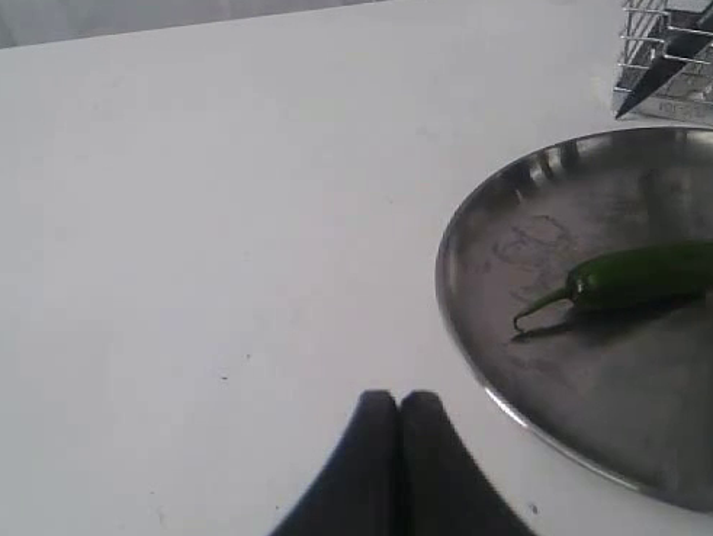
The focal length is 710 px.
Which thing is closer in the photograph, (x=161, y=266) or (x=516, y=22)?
(x=161, y=266)

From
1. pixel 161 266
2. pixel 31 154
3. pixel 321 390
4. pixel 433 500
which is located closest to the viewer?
pixel 433 500

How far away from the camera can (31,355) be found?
0.359 meters

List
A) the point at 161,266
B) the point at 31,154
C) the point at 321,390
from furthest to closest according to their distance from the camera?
the point at 31,154 → the point at 161,266 → the point at 321,390

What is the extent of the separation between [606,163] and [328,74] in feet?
0.878

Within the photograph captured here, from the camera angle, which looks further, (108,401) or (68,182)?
(68,182)

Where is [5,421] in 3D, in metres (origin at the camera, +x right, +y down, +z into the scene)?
(-0.155, 0.068, 0.328)

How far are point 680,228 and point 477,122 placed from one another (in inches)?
6.94

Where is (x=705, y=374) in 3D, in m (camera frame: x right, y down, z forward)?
(0.145, 0.044, 0.295)

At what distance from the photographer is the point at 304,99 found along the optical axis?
55.7cm

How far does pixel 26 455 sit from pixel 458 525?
282 mm

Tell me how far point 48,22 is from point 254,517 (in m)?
0.633

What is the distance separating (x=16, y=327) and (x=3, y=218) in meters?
0.115

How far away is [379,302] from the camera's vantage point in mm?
356

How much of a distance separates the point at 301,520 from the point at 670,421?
0.786ft

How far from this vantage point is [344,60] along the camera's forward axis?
0.612 metres

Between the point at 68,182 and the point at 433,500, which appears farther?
the point at 68,182

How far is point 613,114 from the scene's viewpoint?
19.07 inches

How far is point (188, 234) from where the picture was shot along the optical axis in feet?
1.391

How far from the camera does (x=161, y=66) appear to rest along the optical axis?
0.644 meters

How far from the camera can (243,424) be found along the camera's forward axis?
30.7cm

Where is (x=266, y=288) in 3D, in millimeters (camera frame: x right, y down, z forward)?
(-47, 11, 377)

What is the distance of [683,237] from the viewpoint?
36.1 centimetres
